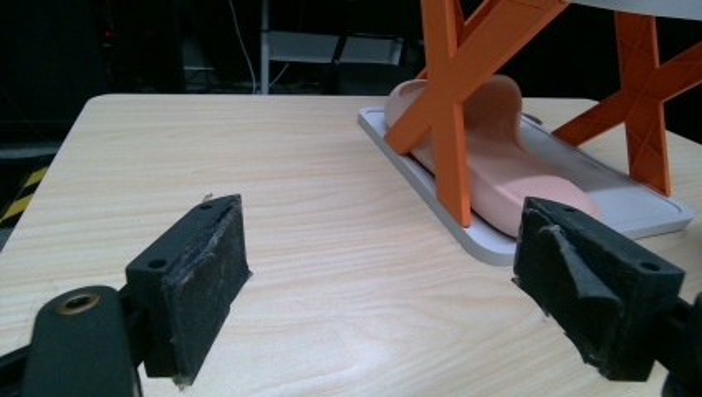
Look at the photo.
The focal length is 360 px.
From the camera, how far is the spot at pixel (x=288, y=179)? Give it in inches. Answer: 12.1 inches
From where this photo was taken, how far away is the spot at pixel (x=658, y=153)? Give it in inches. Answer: 13.6 inches
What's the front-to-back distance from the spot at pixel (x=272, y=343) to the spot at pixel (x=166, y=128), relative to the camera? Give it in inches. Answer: 6.8 inches
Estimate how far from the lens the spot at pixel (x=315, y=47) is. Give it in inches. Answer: 74.1 inches
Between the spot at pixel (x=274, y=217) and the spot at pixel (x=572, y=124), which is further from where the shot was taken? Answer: the spot at pixel (x=572, y=124)
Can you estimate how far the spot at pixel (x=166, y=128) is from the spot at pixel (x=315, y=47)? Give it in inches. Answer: 66.7 inches
